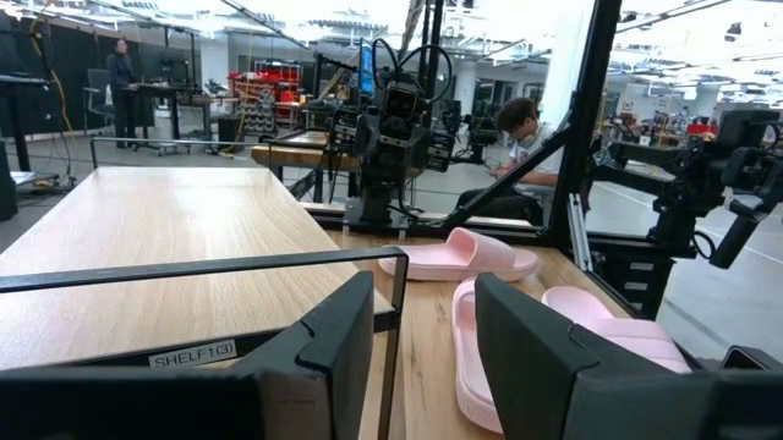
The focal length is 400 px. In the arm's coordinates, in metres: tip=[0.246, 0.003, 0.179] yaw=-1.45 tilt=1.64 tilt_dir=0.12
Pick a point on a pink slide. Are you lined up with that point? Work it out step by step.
Pink slide: pixel (638, 335)
Spot straight below the gripper: below the image
Offset right in the image ≈ 0.236 m
Offset up in the image ≈ 0.232 m
Image right, in the arm's axes = (cos(yaw), sin(yaw)) = (cos(-1.45), sin(-1.45)) = (0.121, -0.993)
Image up, in the arm's axes = (-sin(yaw), cos(yaw)) = (0.993, 0.121)
Move = offset right * image right + offset up * image up = 0.236 * (0.121, -0.993) + 0.232 * (0.993, 0.121) = (0.259, -0.206) m
Target = tip + move = (0.246, 0.003) + (0.259, -0.206) = (0.505, -0.203) m
Length of the move = sqrt(0.259^2 + (-0.206)^2) = 0.331 m
Lined up (within 0.02 m)? 0.331 >= 0.02, so no
